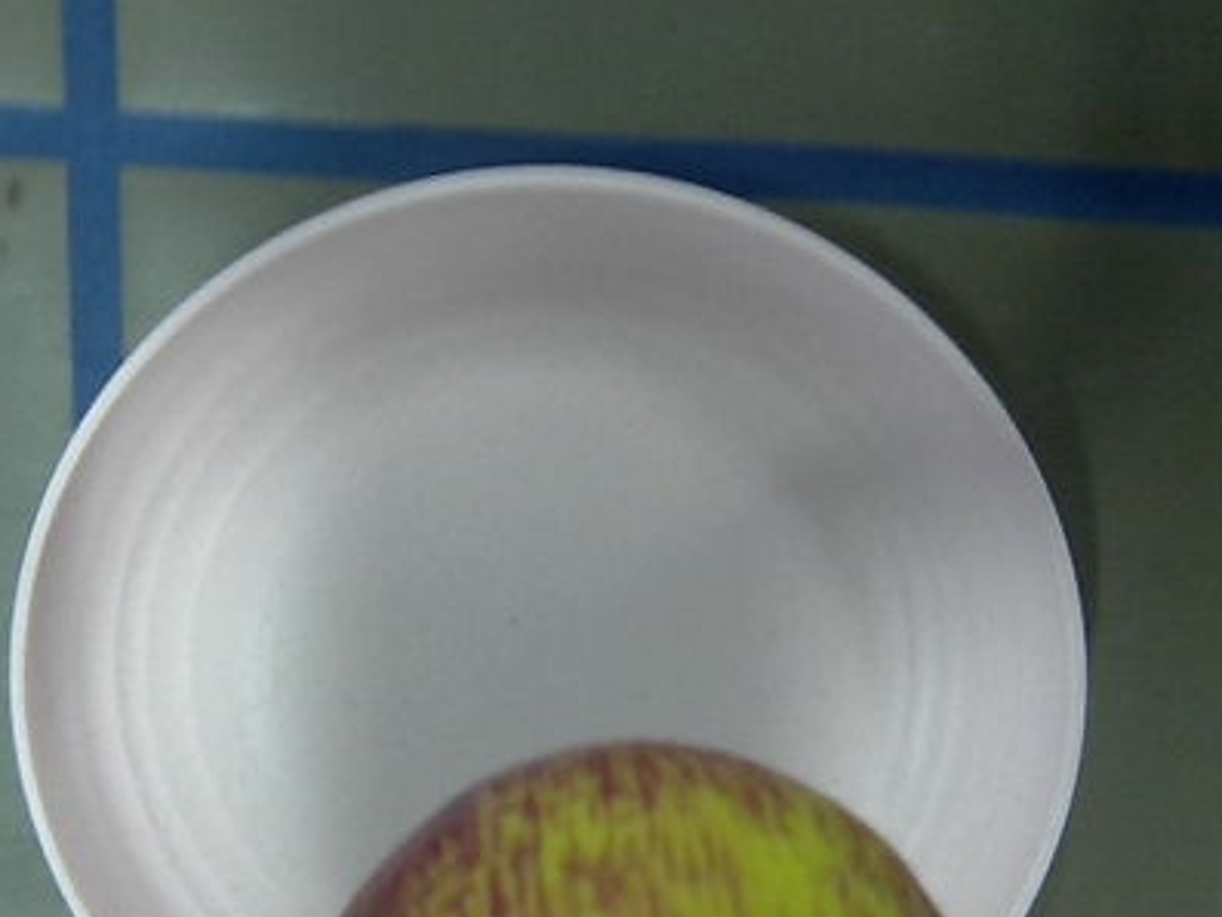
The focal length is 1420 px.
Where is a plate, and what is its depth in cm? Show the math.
Pixel: (518, 466)
Edges: (15, 682), (1054, 516)
Apparent size = √((1054 − 15)² + (682 − 516)²) = 1052 px
Physical size ≈ 19.4 cm
Depth = focal length × physical size ÷ apparent size = 1420 × 19.4 ÷ 1052 = 26.2 cm
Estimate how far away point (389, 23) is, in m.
0.259
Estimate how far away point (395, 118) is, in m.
0.264
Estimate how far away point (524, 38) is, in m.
0.259
